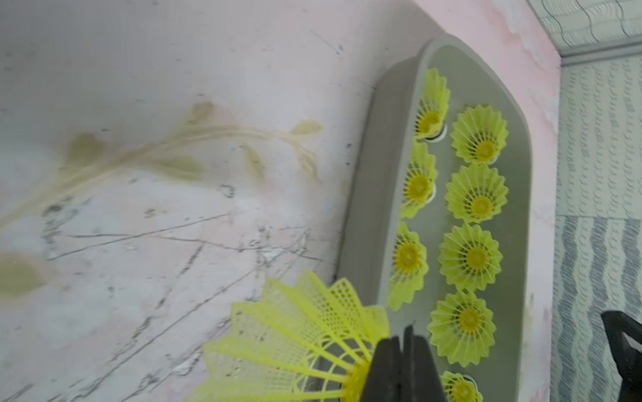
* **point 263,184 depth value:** 25.8 cm
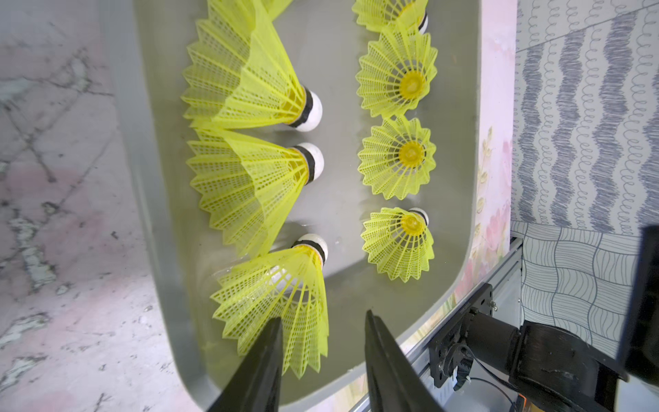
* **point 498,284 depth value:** 46.6 cm
